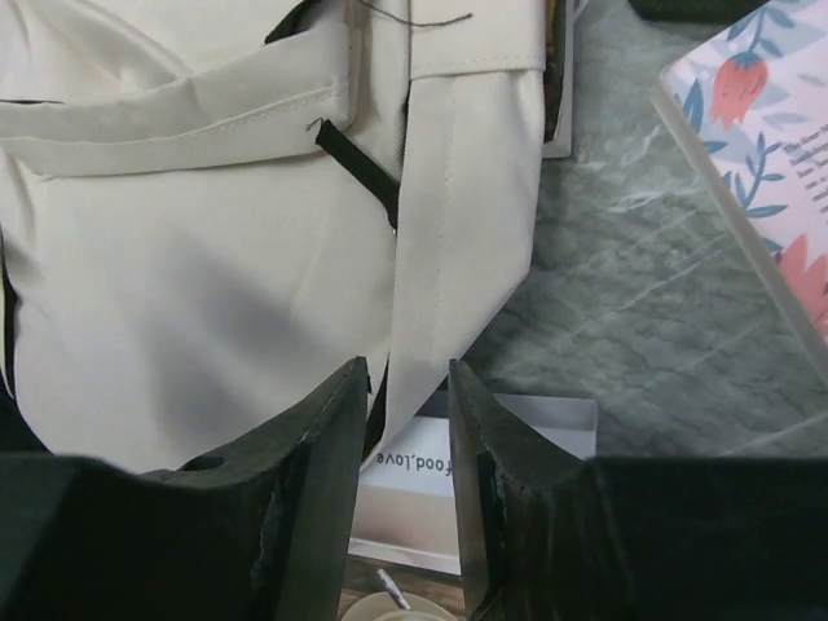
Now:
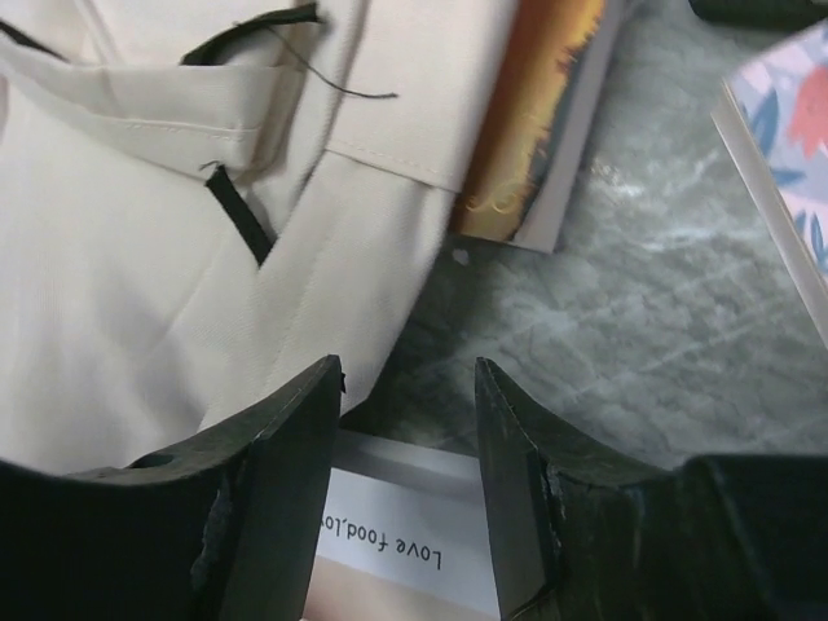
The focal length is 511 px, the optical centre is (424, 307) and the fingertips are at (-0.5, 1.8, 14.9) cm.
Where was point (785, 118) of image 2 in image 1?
[708, 102]
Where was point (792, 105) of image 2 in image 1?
[711, 91]
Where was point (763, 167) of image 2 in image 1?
[696, 140]
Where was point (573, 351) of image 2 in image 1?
[563, 302]
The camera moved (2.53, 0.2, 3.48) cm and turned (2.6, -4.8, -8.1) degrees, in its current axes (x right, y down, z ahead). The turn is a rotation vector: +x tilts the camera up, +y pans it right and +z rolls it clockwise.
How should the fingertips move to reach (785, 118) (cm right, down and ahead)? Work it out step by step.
Match in image 1: (708, 102)
Lens distortion: small
With the camera's turn undone = (708, 102) rotated by (-2.6, 4.8, 8.1) degrees = (788, 165)
Shift in y = 165 − 118 = 47 px
Pixels from centre = 165 − 307 = -142 px
Depth = (focal length × move down − pixels from centre × move ahead) ÷ shift = (511 × 0.2 − (-142) × 3.48) ÷ 47 = (102.2 − (-494.16)) ÷ 47 = 596.36 ÷ 47 = 12.7 cm
Right of the camera ≈ 9.1 cm
Down from the camera ≈ -4.8 cm
Offset = (right, down, depth) − fingertips = (9.1, -4.8, 12.7) − (-0.5, 1.8, 14.9) = (9.6, -6.6, -2.2) cm
Between the fingers? no
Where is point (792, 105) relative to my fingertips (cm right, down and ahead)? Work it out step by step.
Match in image 1: (711, 91)
Lens distortion: small
With the camera's turn undone = (711, 91) rotated by (-2.6, 4.8, 8.1) degrees = (792, 154)
Shift in y = 154 − 105 = 49 px
Pixels from centre = 154 − 307 = -153 px
Depth = (focal length × move down − pixels from centre × move ahead) ÷ shift = (511 × 0.2 − (-153) × 3.48) ÷ 49 = (102.2 − (-532.44)) ÷ 49 = 634.64 ÷ 49 = 13.0 cm
Right of the camera ≈ 9.5 cm
Down from the camera ≈ -5.2 cm
Offset = (right, down, depth) − fingertips = (9.5, -5.2, 13.0) − (-0.5, 1.8, 14.9) = (10.0, -7.0, -1.9) cm
Between the fingers? no
